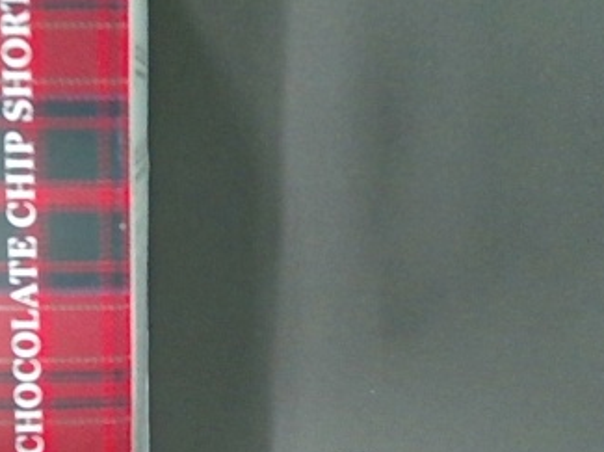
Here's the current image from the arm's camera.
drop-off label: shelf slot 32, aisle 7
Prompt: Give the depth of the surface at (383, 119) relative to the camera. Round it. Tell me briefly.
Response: I'd say 20 centimetres.

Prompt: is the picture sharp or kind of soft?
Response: kind of soft and grainy

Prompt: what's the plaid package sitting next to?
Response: a plain dark grey surface

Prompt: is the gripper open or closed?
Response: can't tell, no gripper in view

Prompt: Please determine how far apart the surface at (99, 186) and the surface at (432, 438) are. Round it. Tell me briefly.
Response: Roughly 15 centimetres in a straight line.

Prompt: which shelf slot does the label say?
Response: slot 32

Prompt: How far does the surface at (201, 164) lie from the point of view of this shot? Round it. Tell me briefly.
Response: It's roughly 20 centimetres from the lens.

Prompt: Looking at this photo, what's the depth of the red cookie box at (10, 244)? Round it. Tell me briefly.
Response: Roughly 11 centimetres from the viewpoint.

